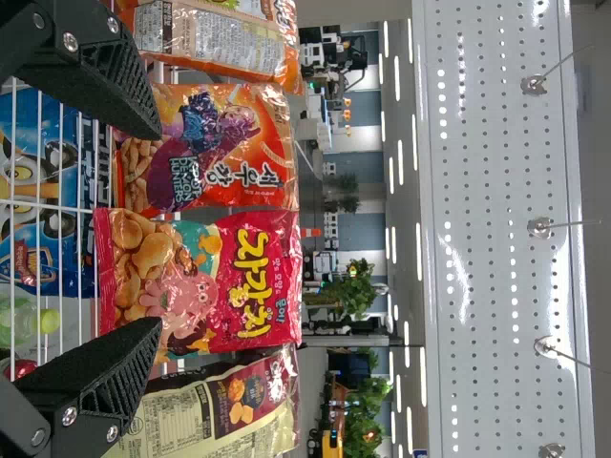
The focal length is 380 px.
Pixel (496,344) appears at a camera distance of 42.5 cm.
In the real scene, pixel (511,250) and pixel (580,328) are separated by 11.8 cm, point to point.
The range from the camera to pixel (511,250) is 44.2 cm.
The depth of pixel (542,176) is 44.5 cm.
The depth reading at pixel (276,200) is 44.3 cm.
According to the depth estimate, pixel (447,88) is 45.5 cm from the camera.
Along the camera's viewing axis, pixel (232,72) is 46.2 cm out.
